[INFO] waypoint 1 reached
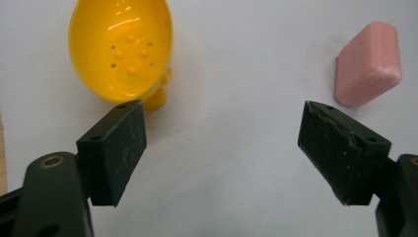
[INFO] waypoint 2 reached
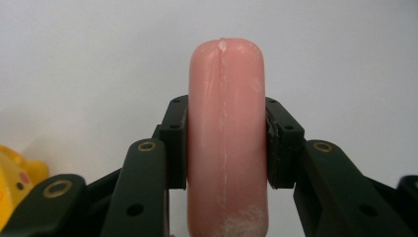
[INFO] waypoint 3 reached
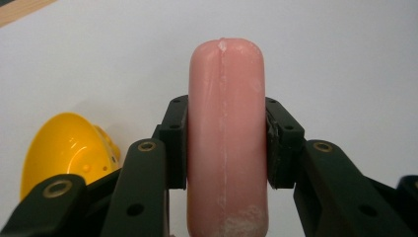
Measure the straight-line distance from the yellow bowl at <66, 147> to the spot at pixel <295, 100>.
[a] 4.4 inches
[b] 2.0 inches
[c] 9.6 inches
[c] 9.6 inches
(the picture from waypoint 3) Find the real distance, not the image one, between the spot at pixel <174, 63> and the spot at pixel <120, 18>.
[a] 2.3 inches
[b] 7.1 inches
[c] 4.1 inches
[c] 4.1 inches
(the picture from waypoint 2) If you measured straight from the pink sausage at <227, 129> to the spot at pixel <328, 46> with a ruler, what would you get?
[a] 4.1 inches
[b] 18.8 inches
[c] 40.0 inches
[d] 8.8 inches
[d] 8.8 inches
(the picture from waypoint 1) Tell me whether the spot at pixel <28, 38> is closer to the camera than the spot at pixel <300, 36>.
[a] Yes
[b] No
[a] Yes
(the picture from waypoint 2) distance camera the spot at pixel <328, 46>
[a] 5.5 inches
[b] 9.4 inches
[b] 9.4 inches
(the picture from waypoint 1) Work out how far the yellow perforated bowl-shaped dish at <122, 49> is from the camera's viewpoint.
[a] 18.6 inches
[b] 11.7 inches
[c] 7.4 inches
[c] 7.4 inches
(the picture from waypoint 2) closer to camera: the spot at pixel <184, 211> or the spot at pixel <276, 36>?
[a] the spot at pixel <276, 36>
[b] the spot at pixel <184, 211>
[b] the spot at pixel <184, 211>
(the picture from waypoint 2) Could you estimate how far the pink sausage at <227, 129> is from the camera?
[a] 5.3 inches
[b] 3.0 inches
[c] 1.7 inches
[b] 3.0 inches
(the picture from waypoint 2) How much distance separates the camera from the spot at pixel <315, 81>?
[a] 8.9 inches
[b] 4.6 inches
[a] 8.9 inches
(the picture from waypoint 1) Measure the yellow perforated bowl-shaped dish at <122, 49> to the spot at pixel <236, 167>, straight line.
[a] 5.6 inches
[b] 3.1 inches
[a] 5.6 inches
